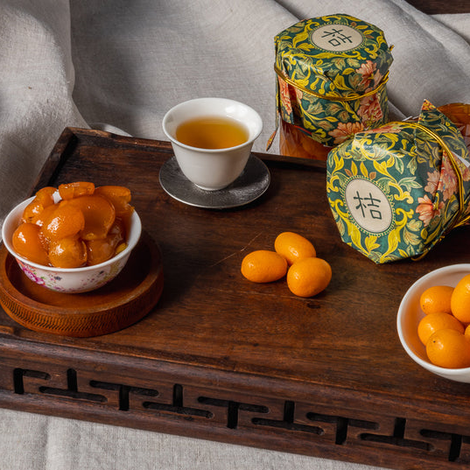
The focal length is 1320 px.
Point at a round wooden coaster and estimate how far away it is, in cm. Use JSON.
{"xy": [82, 305], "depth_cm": 82.6}
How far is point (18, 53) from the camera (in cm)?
112.0
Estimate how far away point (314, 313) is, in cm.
84.4
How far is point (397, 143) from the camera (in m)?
0.853
